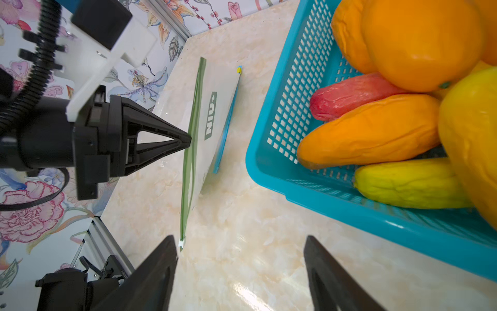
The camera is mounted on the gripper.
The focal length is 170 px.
Q1. Is the red fruit at x=335, y=99 the wrong answer to 'which is more to the right in this image, the red fruit at x=335, y=99 or the orange fruit at x=423, y=37?'
A) no
B) yes
A1. B) yes

Q2. To make the centring error on the orange fruit at x=423, y=37 worse, should the camera be rotated left or right?
A) right
B) left
A2. B) left

Q3. Annotating this image, I draw a line starting at the gripper and ending at the red fruit at x=335, y=99. Does it head left or right?
A) left
B) right
A3. B) right

Q4. Suppose the yellow fruit at x=415, y=184 was the goal and the gripper had been traveling to the right as the camera sees it. Has it overshot or stopped short?
A) overshot
B) stopped short
A4. B) stopped short

